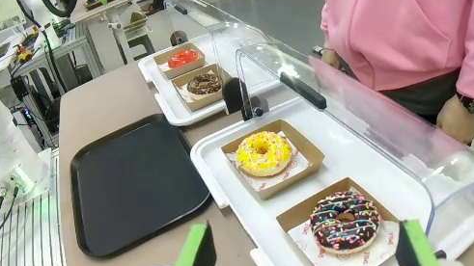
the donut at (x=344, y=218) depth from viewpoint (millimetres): 447
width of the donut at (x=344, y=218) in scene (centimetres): 9.2
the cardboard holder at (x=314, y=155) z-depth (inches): 22.5
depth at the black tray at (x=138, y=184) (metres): 0.651
